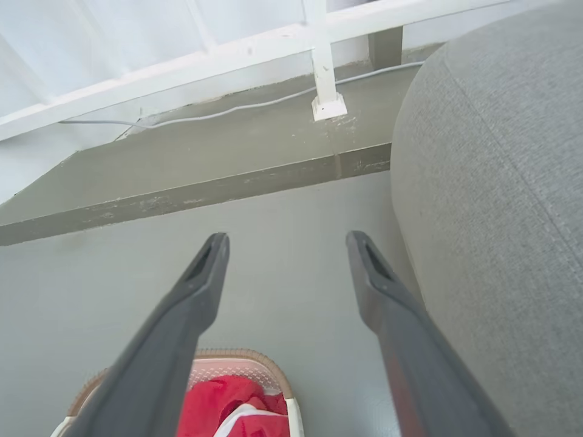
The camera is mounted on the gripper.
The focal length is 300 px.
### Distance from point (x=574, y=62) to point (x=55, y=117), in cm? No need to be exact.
85cm

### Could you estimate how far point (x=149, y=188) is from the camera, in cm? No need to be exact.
66cm

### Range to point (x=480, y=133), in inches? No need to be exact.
9in

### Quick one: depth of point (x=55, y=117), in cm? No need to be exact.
63cm

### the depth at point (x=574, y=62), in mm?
210mm

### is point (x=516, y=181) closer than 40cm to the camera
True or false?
true

